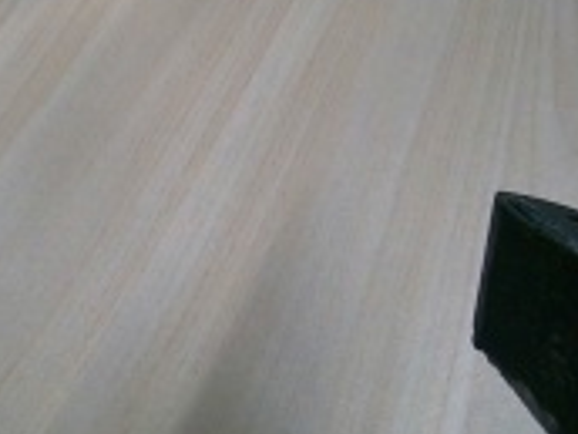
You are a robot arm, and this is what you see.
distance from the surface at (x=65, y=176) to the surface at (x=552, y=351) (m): 0.11
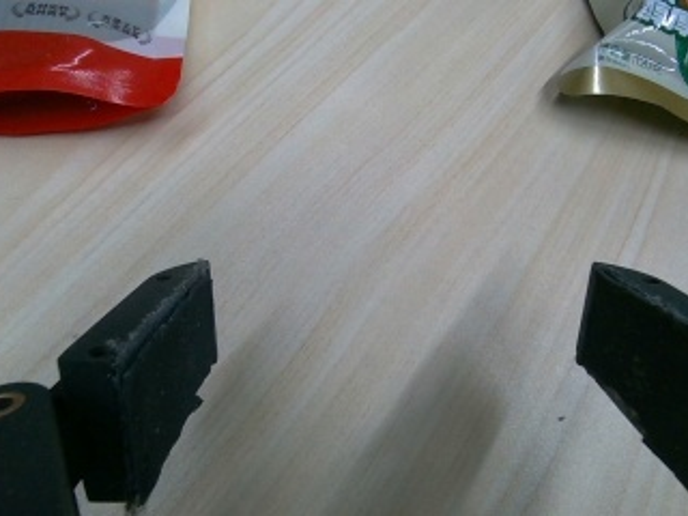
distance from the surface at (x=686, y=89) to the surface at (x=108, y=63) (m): 0.18
